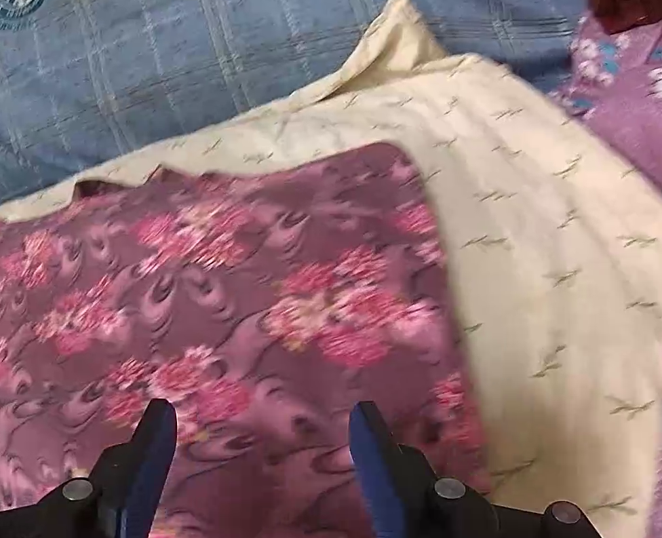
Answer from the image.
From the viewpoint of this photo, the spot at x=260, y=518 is 135 millimeters away.
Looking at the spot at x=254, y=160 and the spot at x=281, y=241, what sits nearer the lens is the spot at x=281, y=241.
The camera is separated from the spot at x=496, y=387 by 174 millimeters.
